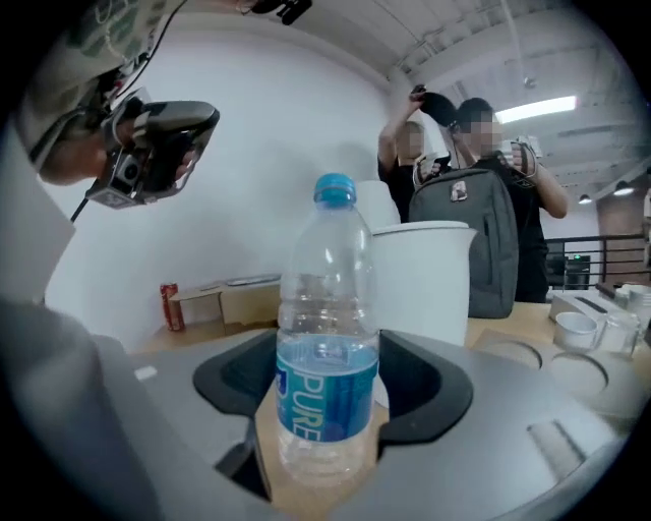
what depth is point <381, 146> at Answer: The camera sees point <381, 146> at a depth of 65.2 centimeters.
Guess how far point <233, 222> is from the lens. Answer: The depth at point <233, 222> is 48.5 centimeters.
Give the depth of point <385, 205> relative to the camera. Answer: Measured from the camera, point <385, 205> is 35.6 centimeters away.
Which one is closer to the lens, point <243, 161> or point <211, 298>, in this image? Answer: Of point <243, 161> and point <211, 298>, the camera is closer to point <211, 298>.
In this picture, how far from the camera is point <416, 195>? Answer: Point <416, 195> lies at roughly 42.6 centimeters from the camera.
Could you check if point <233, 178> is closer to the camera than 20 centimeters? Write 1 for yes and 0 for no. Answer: 0
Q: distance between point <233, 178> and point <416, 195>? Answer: The Euclidean distance from point <233, 178> to point <416, 195> measures 63.7 centimeters.
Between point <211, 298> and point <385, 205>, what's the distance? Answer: Between point <211, 298> and point <385, 205>, the distance is 58.5 centimeters.
